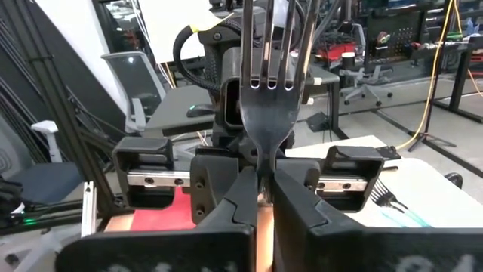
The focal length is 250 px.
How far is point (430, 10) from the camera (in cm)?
197.3
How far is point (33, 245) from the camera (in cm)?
150.4
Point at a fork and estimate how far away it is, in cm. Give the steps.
Location: (270, 95)
Opposite edges: (240, 91), (300, 96)
Size in pixels = √((300 - 240)² + (96 - 91)²) = 60 px
Real size ≈ 2.4 cm
Depth = focal length × real size / size in pixels = 250 × 2.4 / 60 = 10.0 cm
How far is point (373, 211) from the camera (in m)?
0.501
